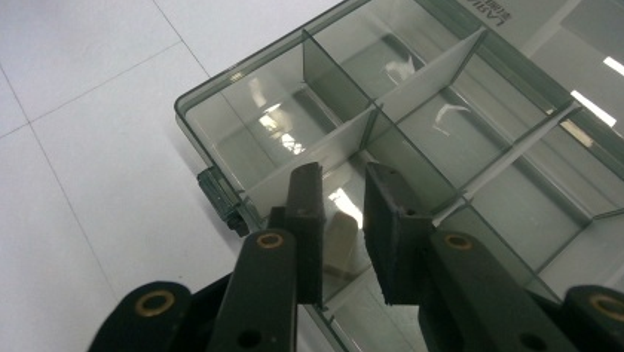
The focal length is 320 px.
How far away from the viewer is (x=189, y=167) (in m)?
0.162

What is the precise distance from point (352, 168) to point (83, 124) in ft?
0.471

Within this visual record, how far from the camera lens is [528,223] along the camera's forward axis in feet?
0.497

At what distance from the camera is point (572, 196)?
0.510ft

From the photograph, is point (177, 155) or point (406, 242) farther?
point (177, 155)

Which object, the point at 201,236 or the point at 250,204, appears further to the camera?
the point at 201,236

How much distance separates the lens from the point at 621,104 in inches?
6.90

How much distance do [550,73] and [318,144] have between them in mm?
156

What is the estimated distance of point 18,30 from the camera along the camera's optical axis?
190 mm

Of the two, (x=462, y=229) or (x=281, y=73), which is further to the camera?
(x=281, y=73)

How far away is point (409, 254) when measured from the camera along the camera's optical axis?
0.241 feet

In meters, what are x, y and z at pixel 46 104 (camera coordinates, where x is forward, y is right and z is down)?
(0.174, -0.144, -0.039)

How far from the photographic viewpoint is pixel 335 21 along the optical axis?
151 mm

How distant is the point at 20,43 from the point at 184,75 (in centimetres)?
10.1

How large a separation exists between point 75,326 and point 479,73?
23.3 centimetres

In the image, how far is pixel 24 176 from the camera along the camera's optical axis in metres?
0.161

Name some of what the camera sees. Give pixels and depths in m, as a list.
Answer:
- dark latch (222, 198): 0.125 m

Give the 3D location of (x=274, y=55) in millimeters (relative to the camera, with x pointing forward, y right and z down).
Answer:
(141, -17, -53)
